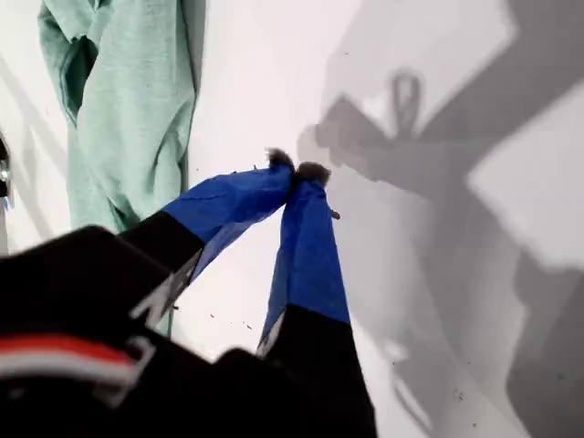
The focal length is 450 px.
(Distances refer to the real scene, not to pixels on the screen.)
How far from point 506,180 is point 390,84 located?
0.146 ft

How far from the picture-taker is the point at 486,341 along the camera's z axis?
14.3cm

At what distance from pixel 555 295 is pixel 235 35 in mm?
144

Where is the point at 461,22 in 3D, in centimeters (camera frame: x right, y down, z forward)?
(4.5, -5.2, 11.9)

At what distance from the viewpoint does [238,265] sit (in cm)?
22.1

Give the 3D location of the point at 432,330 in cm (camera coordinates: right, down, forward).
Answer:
(5.0, 3.9, 15.6)

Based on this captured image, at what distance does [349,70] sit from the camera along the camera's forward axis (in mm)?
146

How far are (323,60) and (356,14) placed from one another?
0.02 metres

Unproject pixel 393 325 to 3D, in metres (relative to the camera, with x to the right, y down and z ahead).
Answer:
(0.039, 0.040, 0.168)

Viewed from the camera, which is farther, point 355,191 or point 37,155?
point 37,155

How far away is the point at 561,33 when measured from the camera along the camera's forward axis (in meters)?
0.10

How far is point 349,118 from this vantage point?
152 millimetres

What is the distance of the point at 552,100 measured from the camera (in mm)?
110

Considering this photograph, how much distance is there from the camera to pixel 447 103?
0.13m

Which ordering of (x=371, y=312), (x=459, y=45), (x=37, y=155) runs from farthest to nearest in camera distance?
(x=37, y=155) > (x=371, y=312) > (x=459, y=45)

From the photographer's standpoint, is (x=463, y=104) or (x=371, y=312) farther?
(x=371, y=312)

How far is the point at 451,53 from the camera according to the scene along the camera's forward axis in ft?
0.40

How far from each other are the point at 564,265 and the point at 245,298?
144 millimetres

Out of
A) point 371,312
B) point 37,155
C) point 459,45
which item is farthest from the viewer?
point 37,155

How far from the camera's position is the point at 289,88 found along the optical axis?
0.548 feet

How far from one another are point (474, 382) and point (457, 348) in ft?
0.04

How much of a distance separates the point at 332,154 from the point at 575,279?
3.28 inches
